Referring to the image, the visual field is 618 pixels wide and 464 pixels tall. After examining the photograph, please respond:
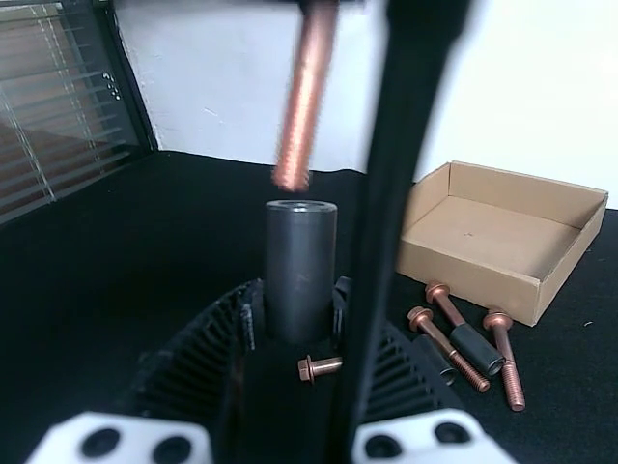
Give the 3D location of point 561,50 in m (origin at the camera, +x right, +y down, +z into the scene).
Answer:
(0.204, -0.155, 0.373)

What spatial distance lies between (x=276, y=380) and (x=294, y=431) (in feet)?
0.138

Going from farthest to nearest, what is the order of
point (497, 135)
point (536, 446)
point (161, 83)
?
point (161, 83) → point (497, 135) → point (536, 446)

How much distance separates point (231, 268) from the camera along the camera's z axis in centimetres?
39.4

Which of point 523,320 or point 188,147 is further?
point 188,147

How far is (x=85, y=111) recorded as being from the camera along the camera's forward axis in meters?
0.618

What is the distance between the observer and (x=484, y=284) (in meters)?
0.307

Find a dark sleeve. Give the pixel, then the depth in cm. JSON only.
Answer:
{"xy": [300, 266], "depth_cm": 11.5}

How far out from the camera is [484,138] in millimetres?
445

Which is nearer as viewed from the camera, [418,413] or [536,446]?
[418,413]

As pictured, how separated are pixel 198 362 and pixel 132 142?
26.41 inches

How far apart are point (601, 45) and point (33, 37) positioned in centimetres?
63.2

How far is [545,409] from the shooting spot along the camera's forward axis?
0.247 m

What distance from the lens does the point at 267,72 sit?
0.537m

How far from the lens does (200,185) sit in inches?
22.65

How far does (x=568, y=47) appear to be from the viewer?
1.213 feet

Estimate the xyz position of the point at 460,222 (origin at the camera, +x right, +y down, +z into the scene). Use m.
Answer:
(0.134, -0.009, 0.424)

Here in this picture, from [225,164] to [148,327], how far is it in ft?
1.103
